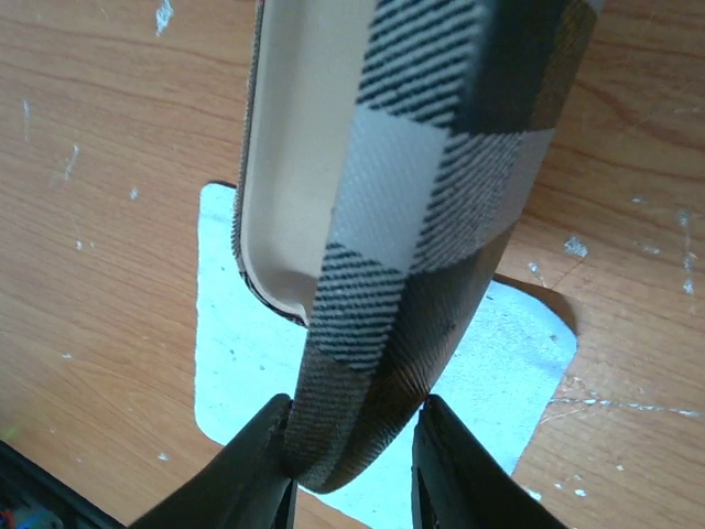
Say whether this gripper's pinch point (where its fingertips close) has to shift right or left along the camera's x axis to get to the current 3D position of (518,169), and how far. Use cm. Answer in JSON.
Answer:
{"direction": "right", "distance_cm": 2.5}

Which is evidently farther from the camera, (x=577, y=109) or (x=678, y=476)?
(x=678, y=476)

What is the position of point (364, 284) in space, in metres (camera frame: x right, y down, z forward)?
(0.002, 0.003, 0.060)

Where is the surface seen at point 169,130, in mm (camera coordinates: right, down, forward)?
(-69, -49, 161)

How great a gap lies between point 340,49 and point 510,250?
0.074 metres

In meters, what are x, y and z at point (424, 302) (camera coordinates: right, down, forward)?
(0.011, 0.006, 0.064)

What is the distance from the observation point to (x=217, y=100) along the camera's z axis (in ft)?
0.484

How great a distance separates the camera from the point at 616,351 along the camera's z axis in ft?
0.399

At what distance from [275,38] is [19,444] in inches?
14.63

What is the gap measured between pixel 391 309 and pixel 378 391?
0.016m

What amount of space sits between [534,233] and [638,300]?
3.2 centimetres

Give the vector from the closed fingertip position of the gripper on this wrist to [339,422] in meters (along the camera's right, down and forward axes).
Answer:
(-0.003, -0.007, -0.026)

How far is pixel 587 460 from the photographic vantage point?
0.448 feet

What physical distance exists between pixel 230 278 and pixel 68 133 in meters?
0.097

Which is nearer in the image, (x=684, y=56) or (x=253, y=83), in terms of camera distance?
(x=684, y=56)

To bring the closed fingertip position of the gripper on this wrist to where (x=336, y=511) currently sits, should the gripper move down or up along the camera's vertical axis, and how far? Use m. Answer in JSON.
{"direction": "down", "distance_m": 0.083}

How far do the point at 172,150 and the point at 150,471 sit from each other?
19.8 cm

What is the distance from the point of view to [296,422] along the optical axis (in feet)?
0.241

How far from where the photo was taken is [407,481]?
6.72 inches

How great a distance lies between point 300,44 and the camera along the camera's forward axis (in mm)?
120

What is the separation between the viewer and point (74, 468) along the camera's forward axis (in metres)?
0.300

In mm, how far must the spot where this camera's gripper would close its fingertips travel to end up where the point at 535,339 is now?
64

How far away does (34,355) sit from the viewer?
0.265 m

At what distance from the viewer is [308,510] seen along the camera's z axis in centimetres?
20.6

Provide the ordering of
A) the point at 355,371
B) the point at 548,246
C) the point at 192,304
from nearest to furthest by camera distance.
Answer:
the point at 355,371 → the point at 548,246 → the point at 192,304

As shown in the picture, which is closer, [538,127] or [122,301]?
[538,127]

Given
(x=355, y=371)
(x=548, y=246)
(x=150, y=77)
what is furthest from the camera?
(x=150, y=77)
